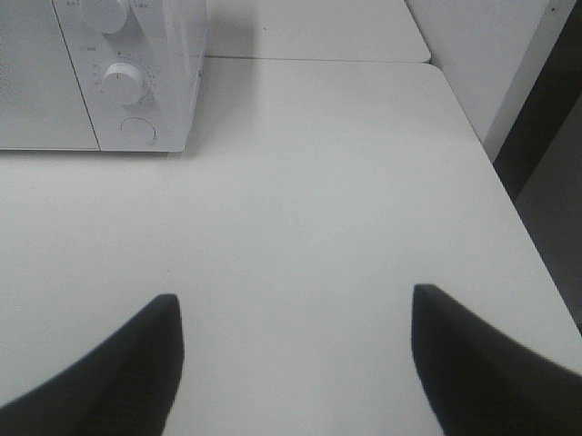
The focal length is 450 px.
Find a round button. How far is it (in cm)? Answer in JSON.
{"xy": [138, 131], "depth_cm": 48.9}
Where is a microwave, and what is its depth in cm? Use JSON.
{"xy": [100, 74], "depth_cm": 43.7}
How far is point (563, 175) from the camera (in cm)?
120.9
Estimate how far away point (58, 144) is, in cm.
49.8
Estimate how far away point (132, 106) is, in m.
0.47
